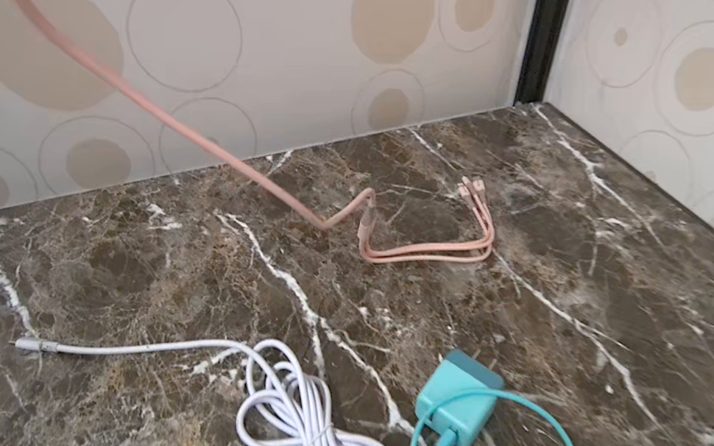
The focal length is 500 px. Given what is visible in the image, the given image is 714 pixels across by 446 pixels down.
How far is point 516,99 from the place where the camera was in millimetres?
710

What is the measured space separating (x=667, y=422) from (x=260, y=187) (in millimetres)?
389

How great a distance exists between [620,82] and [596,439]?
42.9cm

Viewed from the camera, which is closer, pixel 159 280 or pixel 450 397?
pixel 450 397

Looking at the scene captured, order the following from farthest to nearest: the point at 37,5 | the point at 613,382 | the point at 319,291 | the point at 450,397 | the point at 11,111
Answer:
the point at 11,111 → the point at 37,5 → the point at 319,291 → the point at 613,382 → the point at 450,397

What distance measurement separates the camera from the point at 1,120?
0.49 metres

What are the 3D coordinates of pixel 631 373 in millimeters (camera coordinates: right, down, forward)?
(202, 104, 337)

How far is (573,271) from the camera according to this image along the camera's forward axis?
1.362 feet

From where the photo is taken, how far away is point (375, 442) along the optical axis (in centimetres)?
28.3

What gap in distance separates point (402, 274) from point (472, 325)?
7.2cm

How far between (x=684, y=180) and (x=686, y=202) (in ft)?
0.07

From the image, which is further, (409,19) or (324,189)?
(409,19)

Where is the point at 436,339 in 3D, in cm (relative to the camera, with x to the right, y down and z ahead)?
(6.1, 8.3, 36.0)

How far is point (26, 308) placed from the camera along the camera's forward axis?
38.2 centimetres

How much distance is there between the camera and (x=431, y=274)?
0.41 metres

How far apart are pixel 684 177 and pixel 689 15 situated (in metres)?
0.15

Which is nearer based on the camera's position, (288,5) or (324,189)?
(324,189)

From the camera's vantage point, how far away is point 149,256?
42.5 centimetres

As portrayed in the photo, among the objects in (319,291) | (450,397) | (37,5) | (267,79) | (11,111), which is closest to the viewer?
(450,397)

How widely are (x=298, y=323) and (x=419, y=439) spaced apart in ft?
0.40

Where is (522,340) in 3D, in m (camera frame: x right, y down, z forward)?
(0.128, 0.084, 0.360)

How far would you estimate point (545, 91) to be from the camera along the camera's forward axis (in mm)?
693

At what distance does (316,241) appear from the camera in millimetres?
439
